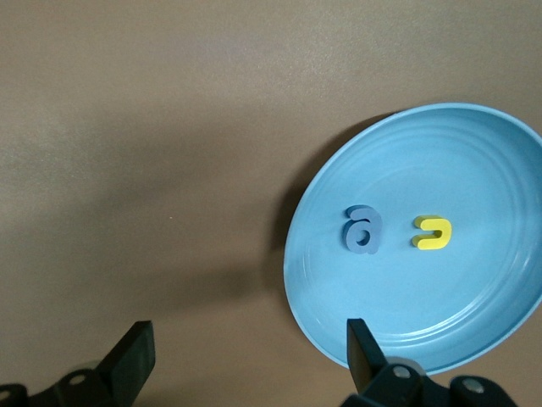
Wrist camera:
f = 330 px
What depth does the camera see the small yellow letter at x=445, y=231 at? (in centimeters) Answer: about 22.5 cm
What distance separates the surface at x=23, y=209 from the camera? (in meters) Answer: about 0.208 m
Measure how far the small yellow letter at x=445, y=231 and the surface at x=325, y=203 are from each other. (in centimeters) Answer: about 8.7 cm
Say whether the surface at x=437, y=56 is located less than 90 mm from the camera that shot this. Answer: no
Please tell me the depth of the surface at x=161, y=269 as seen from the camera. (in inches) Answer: about 9.0 in
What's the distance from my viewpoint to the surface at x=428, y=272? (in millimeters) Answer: about 244 mm
